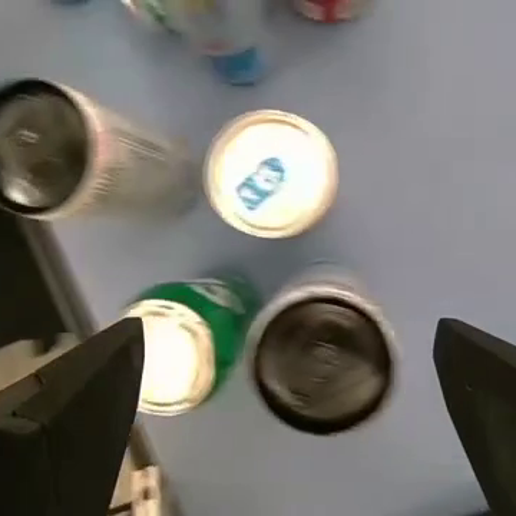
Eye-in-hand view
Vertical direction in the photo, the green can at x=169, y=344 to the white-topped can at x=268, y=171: up.
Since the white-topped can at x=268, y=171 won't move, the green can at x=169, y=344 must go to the right in the image to meet it.
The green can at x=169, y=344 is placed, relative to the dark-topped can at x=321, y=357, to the left in this shot.
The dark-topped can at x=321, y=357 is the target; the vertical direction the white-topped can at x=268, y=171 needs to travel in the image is down.
